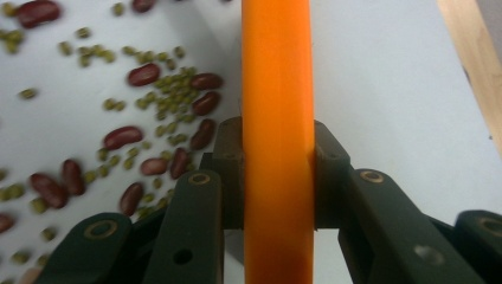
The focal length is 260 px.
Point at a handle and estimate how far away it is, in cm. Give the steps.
Location: (278, 71)
Opposite edges: (243, 142), (314, 141)
Size in the image = √((314 - 243)² + (142 - 141)²) = 71 px
Real size ≈ 1.9 cm
Depth = focal length · real size / size in the image = 260 · 1.9 / 71 = 7.0 cm
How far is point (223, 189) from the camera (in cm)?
6.8
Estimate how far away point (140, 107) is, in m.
0.122
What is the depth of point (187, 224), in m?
0.050
